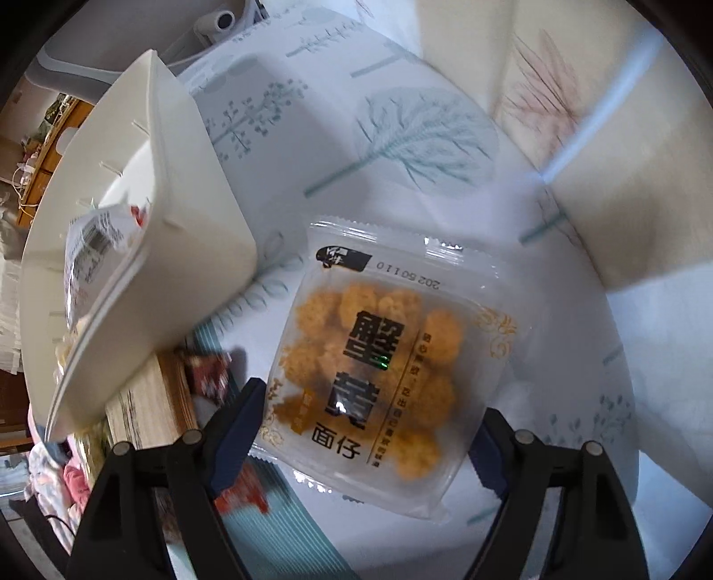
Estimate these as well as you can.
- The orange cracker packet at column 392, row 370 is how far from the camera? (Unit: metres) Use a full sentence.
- The distance from the camera to the orange cracker packet at column 392, row 370 comes out to 0.088 meters.
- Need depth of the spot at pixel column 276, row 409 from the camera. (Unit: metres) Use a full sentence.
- Looking through the camera, the spot at pixel column 276, row 409 is about 0.098 meters away.
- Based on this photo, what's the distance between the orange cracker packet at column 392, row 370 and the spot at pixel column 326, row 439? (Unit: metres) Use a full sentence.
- The distance separating the orange cracker packet at column 392, row 370 and the spot at pixel column 326, row 439 is roughly 0.035 meters.
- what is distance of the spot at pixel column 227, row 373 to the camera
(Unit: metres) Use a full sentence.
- The spot at pixel column 227, row 373 sits 0.144 meters from the camera.
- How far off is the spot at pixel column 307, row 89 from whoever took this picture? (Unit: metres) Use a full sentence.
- The spot at pixel column 307, row 89 has a depth from the camera of 0.154 meters.
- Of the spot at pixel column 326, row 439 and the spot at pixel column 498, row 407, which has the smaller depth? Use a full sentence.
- Depth-wise, of the spot at pixel column 326, row 439 and the spot at pixel column 498, row 407, the nearer is the spot at pixel column 326, row 439.
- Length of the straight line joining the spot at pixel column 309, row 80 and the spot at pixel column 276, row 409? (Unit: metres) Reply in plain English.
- Straight-line distance, the spot at pixel column 309, row 80 to the spot at pixel column 276, row 409: 0.222 meters.
